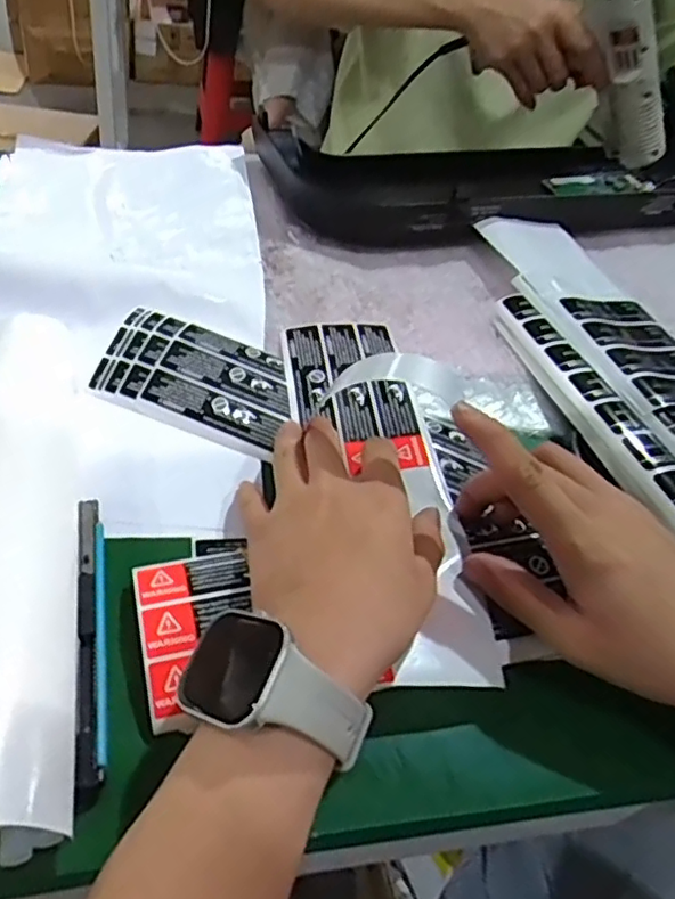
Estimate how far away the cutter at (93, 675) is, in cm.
31.0
